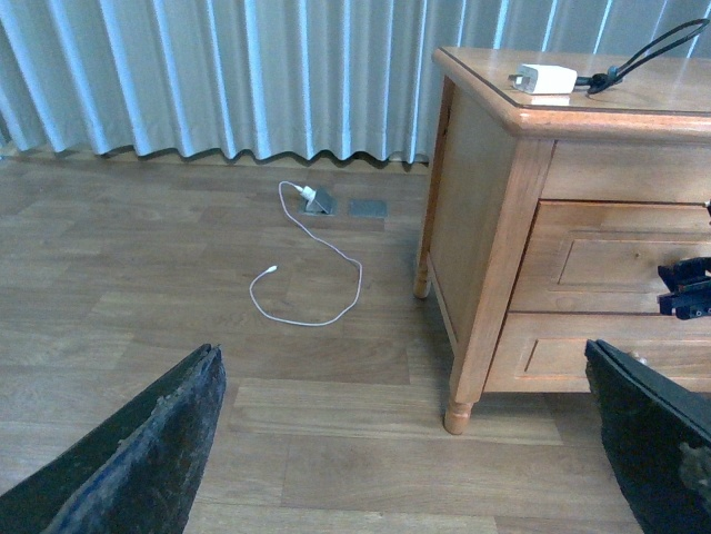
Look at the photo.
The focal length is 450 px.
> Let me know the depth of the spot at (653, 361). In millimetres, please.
Approximately 605mm.
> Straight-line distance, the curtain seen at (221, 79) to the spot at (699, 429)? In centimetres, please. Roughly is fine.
Just about 171cm.
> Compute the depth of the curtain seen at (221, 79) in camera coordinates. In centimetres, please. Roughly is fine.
Maybe 154cm.
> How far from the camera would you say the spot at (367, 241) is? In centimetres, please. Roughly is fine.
The depth is 125cm.
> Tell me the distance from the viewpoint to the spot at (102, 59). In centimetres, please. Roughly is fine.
Close to 152cm.
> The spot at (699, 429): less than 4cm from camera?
nope
